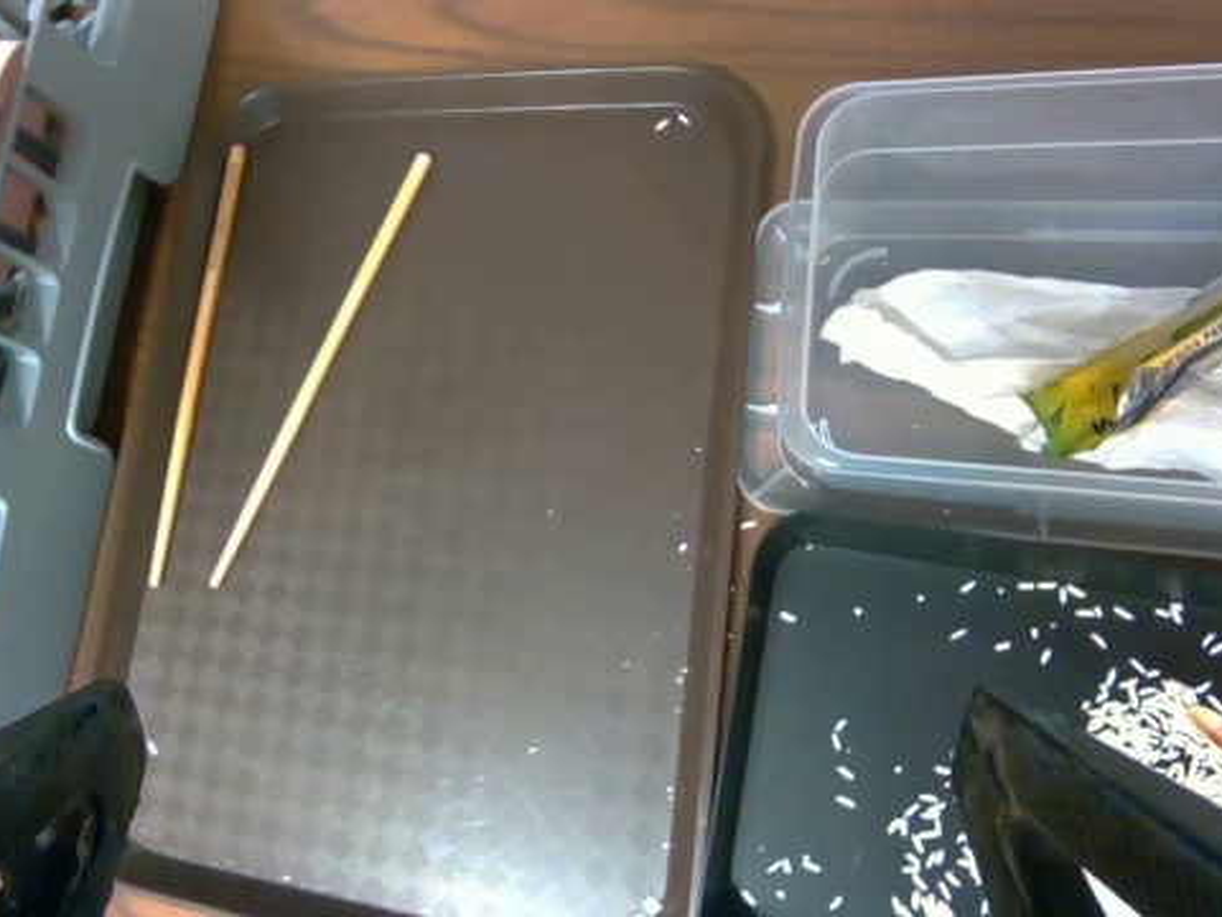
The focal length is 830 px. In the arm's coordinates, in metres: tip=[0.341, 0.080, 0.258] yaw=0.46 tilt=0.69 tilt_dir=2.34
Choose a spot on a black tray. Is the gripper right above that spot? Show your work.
Black tray: at (869, 671)
Going straight down, the gripper lands at: (697, 675)
Gap right in the picture ≈ 0.068 m
Gap up in the picture ≈ 0.002 m
Picture right, in the arm's axes = (cos(yaw), sin(yaw)) = (cos(0.46), sin(0.46)) = (0.896, 0.444)
Picture up, in the arm's axes = (-sin(yaw), cos(yaw)) = (-0.444, 0.896)
Move = gap right · picture right + gap up · picture up = 0.068 · (0.896, 0.444) + 0.002 · (-0.444, 0.896) = (0.060, 0.032) m
Target = tip + move = (0.341, 0.080) + (0.060, 0.032) = (0.401, 0.112) m
Length of the move = √(0.060² + 0.032²) = 0.068 m
Lined up (within 0.02 m)? 0.068 ≥ 0.02, so no
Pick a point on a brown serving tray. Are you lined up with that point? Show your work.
Brown serving tray: at (428, 701)
Going straight down, the gripper lands at: (697, 675)
Gap right in the picture ≈ -0.119 m
Gap up in the picture ≈ -0.013 m
Picture right, in the arm's axes = (cos(yaw), sin(yaw)) = (cos(0.46), sin(0.46)) = (0.896, 0.444)
Picture up, in the arm's axes = (-sin(yaw), cos(yaw)) = (-0.444, 0.896)
Move = gap right · picture right + gap up · picture up = -0.119 · (0.896, 0.444) + (-0.013) · (-0.444, 0.896) = (-0.101, -0.064) m
Target = tip + move = (0.341, 0.080) + (-0.101, -0.064) = (0.240, 0.016) m
Length of the move = √((-0.101)² + (-0.064)²) = 0.120 m
Lined up (within 0.02 m)? 0.120 ≥ 0.02, so no
